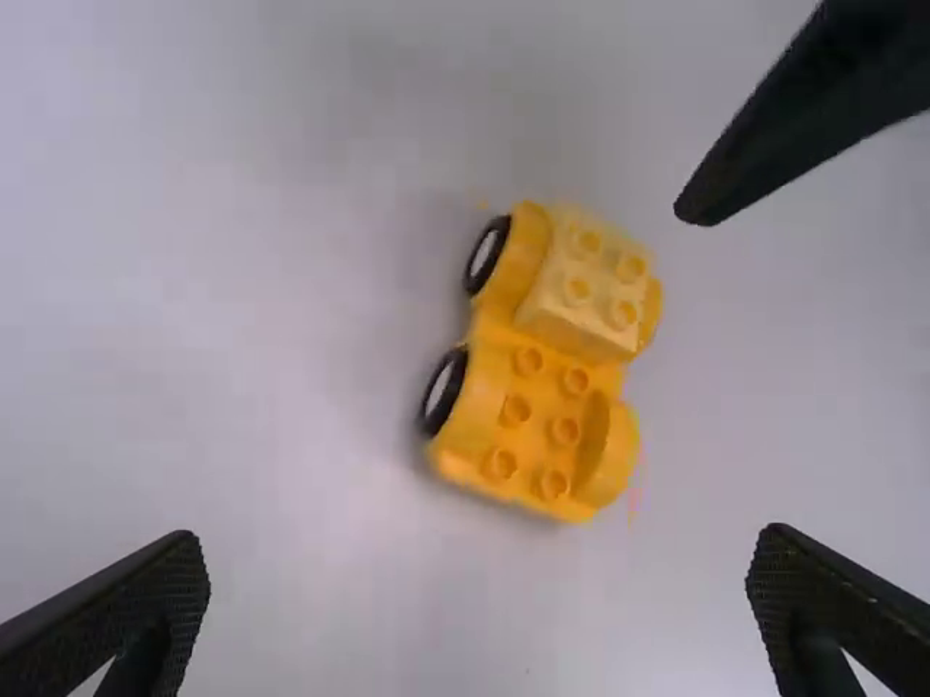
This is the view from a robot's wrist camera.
TCP lateral offset to the paler yellow block at (587, 283): right 0.030 m
the paler yellow block at (587, 283) along-axis distance ahead of gripper: 0.078 m
